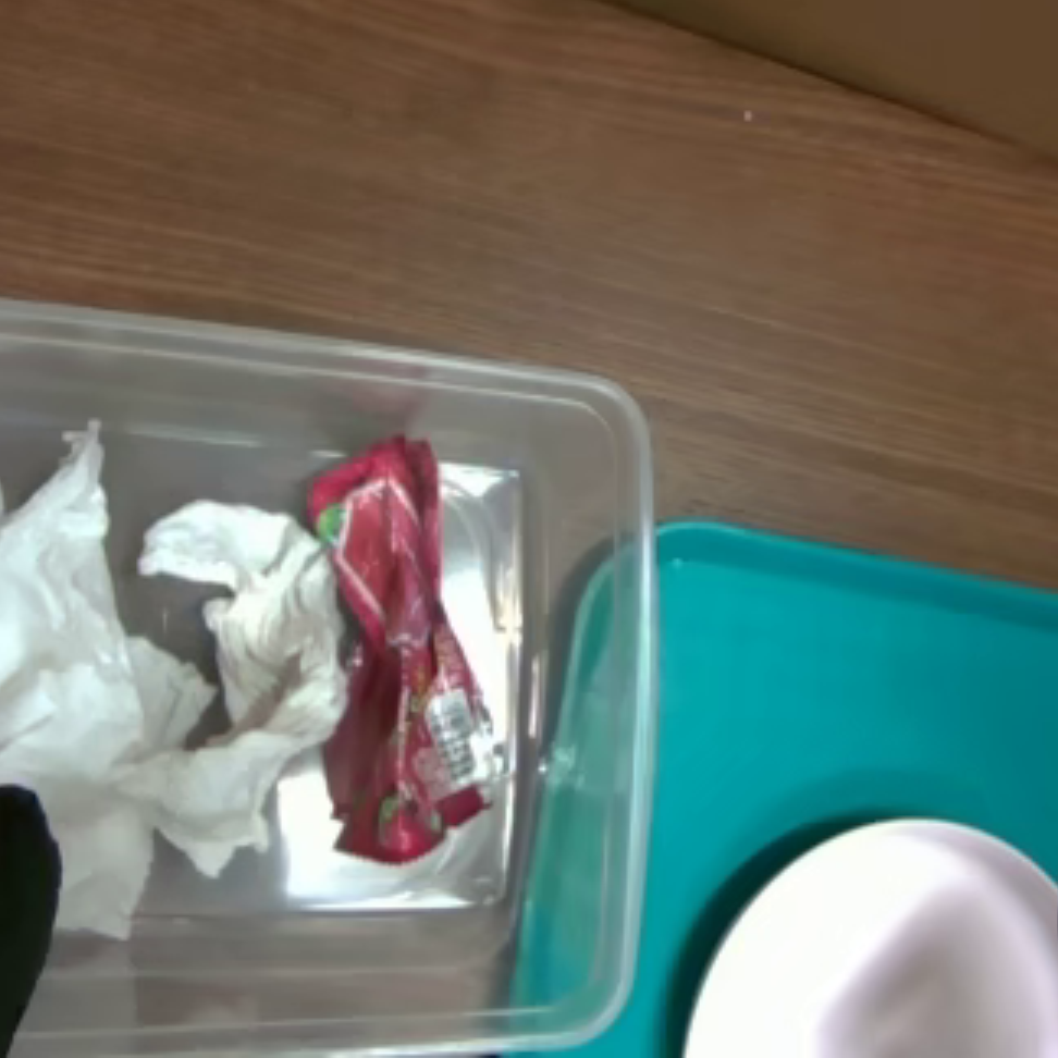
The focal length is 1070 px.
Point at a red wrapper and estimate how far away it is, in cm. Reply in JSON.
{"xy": [413, 746], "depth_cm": 34.4}
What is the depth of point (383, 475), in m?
0.36
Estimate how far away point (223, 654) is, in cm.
34.3
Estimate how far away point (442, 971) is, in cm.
36.8
